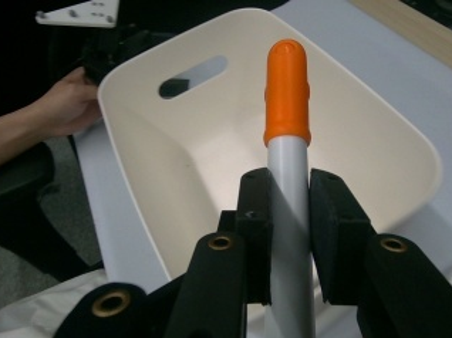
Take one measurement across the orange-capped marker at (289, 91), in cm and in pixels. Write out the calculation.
Physical size ≈ 1.8 cm
Endpoints: (266, 93), (309, 91)
Apparent size = √((309 − 266)² + (93 − 91)²) = 43 px
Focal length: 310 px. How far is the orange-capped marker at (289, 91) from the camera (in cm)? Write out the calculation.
Depth = focal length × physical size / apparent size = 310 × 1.8 / 43 = 13.0 cm
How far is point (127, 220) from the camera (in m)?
0.37
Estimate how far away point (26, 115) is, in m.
0.39
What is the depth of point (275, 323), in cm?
8.3
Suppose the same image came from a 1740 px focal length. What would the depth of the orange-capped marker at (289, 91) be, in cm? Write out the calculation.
Depth = focal length × physical size / apparent size = 1740 × 1.8 / 43 = 72.8 cm
